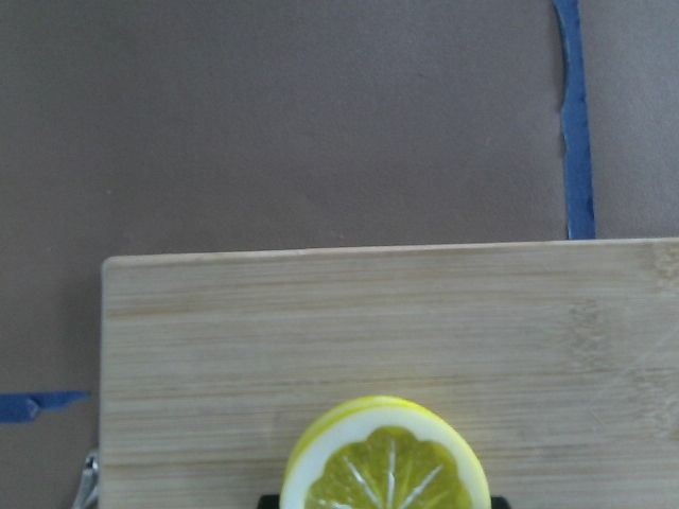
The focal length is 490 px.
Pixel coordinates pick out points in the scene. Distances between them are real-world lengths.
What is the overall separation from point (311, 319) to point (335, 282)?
0.01 metres

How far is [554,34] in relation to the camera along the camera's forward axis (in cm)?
18.6

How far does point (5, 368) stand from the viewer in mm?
173

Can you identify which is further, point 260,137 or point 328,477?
point 260,137

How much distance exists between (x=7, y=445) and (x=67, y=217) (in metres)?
0.08

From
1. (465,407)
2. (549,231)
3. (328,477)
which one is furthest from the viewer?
(549,231)

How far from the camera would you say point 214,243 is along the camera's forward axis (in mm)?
178

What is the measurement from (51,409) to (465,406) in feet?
0.47

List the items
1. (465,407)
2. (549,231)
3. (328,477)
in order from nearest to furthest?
(328,477)
(465,407)
(549,231)

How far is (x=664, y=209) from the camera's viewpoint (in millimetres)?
180

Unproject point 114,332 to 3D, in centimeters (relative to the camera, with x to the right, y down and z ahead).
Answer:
(-7.3, 2.6, 15.8)

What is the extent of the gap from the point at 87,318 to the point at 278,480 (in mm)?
88

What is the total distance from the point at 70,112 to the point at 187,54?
0.159 ft

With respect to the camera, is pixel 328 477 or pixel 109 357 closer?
pixel 328 477

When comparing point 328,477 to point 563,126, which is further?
point 563,126

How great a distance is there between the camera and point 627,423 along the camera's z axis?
0.512 ft

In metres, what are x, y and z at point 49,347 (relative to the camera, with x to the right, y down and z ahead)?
(-0.104, 0.034, 0.174)

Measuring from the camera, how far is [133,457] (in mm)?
154

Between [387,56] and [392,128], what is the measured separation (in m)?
0.03

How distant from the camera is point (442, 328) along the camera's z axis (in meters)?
0.16

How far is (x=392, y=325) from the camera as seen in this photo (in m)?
0.16

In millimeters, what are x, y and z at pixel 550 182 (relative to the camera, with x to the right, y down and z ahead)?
(77, -26, 181)

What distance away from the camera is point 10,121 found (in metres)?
0.18
